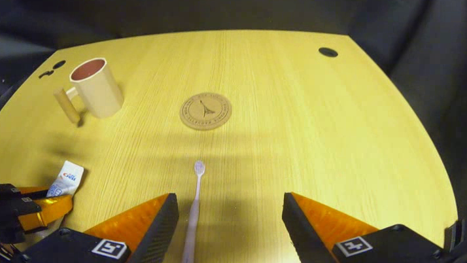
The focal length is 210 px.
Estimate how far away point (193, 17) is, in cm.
56.4
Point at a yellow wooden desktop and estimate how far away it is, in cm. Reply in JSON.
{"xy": [324, 140], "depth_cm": 30.6}
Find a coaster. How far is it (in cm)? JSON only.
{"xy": [205, 110], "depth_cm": 36.9}
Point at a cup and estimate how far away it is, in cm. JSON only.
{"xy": [95, 87], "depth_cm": 32.2}
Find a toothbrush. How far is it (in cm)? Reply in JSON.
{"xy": [192, 218], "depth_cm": 22.0}
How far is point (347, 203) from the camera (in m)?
0.222
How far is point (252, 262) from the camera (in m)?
0.178
